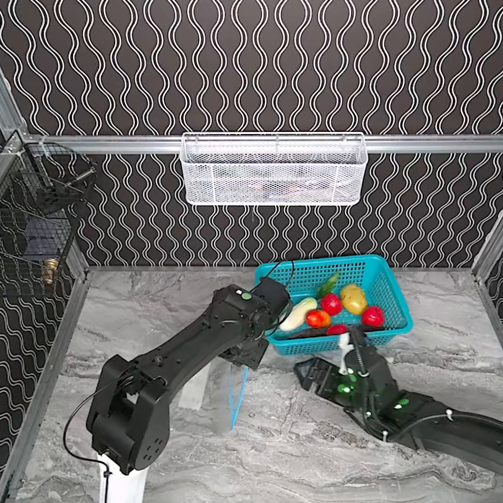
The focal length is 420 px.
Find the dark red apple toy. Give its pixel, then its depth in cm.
(332, 305), 107.8 cm
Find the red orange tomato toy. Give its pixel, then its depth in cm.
(316, 318), 104.5 cm
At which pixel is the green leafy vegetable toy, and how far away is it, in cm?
(327, 288), 111.6 cm
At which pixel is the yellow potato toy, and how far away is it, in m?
(352, 298), 1.103 m
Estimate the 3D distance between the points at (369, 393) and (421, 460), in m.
0.322
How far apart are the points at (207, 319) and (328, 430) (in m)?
0.462
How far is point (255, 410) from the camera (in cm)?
95.4
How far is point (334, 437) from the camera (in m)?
0.916
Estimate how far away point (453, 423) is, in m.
0.575
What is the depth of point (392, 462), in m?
0.883
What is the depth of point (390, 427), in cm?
64.6
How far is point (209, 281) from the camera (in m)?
1.209
